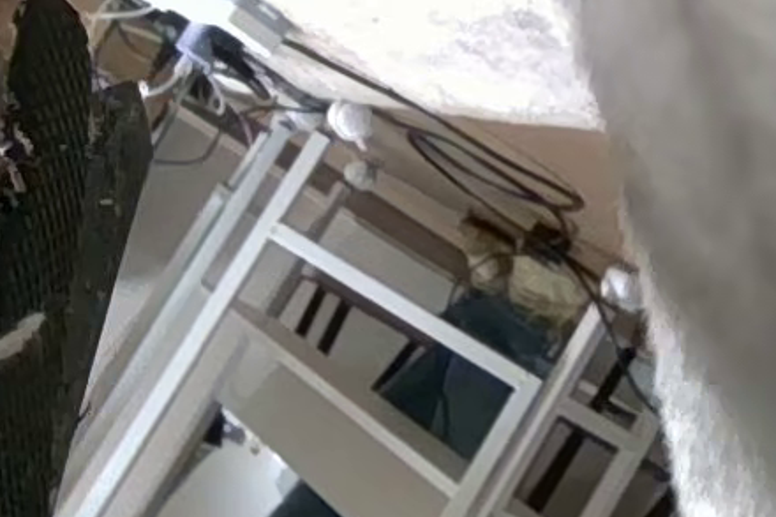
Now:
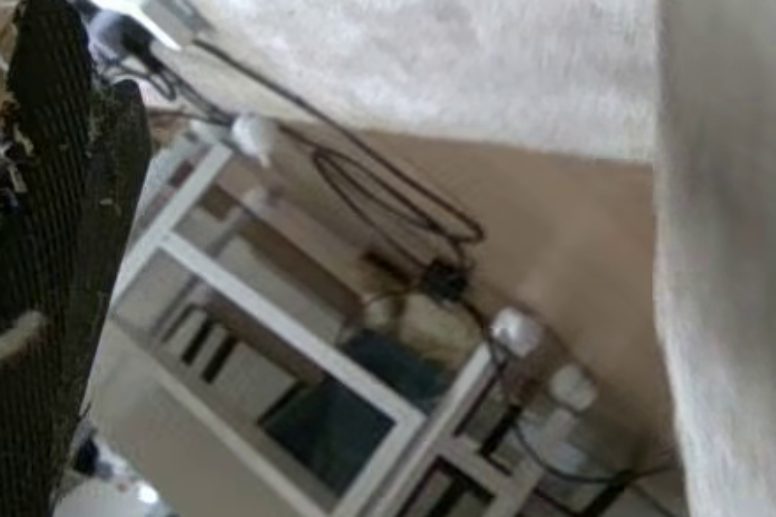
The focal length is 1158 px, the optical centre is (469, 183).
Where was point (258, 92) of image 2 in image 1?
[349, 84]
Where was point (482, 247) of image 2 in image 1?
[581, 214]
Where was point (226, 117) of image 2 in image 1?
[320, 104]
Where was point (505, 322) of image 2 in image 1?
[612, 280]
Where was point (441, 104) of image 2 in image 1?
[529, 97]
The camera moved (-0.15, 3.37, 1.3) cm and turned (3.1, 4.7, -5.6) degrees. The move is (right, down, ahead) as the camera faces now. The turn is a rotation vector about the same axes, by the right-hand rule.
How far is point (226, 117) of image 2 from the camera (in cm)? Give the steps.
Match in image 1: (320, 104)
Lens distortion: small
Without the rotation = (320, 104) rotated by (-3.1, -4.7, 5.6) degrees = (228, 147)
Shift in y = 147 - 117 = 30 px
Pixels from centre = 147 - 183 = -36 px
Depth = (focal length * move down - pixels from centre * move ahead) / shift = (1158 * 3.37 - (-36) * 1.3) / 30 = (3902.46 - (-46.8)) / 30 = 3949.26 / 30 = 131.6 cm
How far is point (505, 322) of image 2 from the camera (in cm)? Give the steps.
Match in image 1: (612, 280)
Lens distortion: small
Without the rotation = (612, 280) rotated by (-3.1, -4.7, 5.6) degrees = (504, 351)
Shift in y = 351 - 322 = 29 px
Pixels from centre = 351 - 183 = 168 px
Depth = (focal length * move down - pixels from centre * move ahead) / shift = (1158 * 3.37 - 168 * 1.3) / 29 = (3902.46 - 218.4) / 29 = 3684.06 / 29 = 127.0 cm
